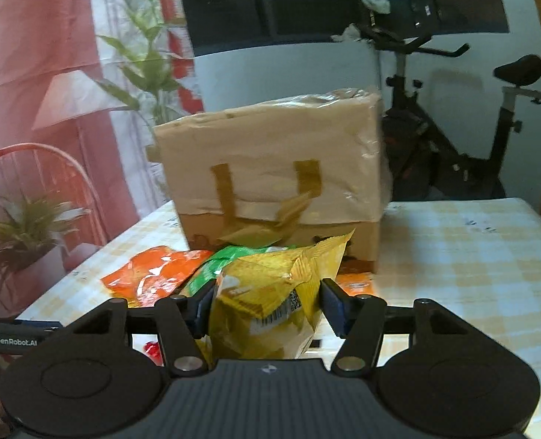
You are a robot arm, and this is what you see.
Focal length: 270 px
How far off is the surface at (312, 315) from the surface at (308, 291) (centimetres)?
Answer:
Approx. 1.1 centimetres.
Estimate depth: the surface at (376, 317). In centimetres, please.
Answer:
Approx. 7.8 centimetres.
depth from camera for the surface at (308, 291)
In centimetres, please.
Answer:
Approx. 11.6 centimetres.
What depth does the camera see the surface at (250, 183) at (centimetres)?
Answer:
Approx. 32.0 centimetres.
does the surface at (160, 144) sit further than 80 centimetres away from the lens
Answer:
No.
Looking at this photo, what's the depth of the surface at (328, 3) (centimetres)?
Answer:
Approx. 133.6 centimetres.
